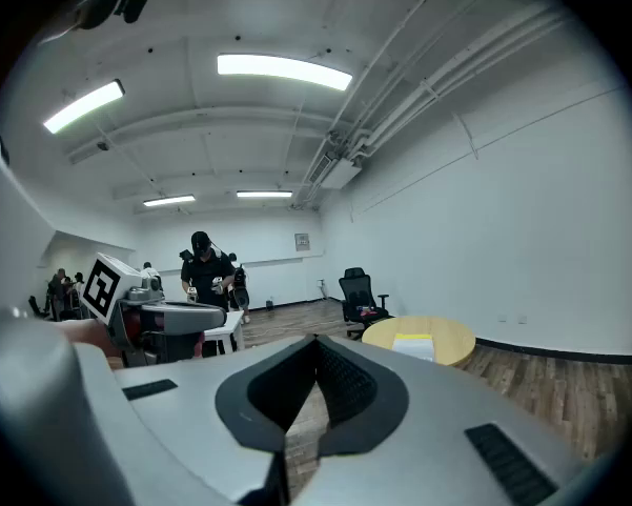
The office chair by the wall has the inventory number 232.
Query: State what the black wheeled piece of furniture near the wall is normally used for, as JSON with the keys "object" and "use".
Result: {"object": "office chair", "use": "sitting on"}
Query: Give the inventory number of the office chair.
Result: The office chair's inventory number is 232.
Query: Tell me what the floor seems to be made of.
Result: The floor seems to be made of wood or wood-look planks.
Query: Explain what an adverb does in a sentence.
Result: An adverb modifies a verb, an adjective, another adverb or a whole clause.
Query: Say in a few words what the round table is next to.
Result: A black office chair
Query: Which object lies further away from the lens, the spot at pixel column 337, row 116 or the spot at pixel column 225, row 246?
Result: The spot at pixel column 225, row 246 is farther.
Query: What depth does the camera see the spot at pixel column 405, row 236 at? A rough figure will do.
Result: The camera is 2.3m from the spot at pixel column 405, row 236.
Query: Estimate, in the real 3D scene, the distance from the spot at pixel column 366, row 289 to the spot at pixel column 179, row 173. A rough figure will do.
Result: Around 4.5m, point to point.
Query: The spot at pixel column 366, row 289 — depth? A rough figure will do.
Result: It's roughly 2.4m from the lens.
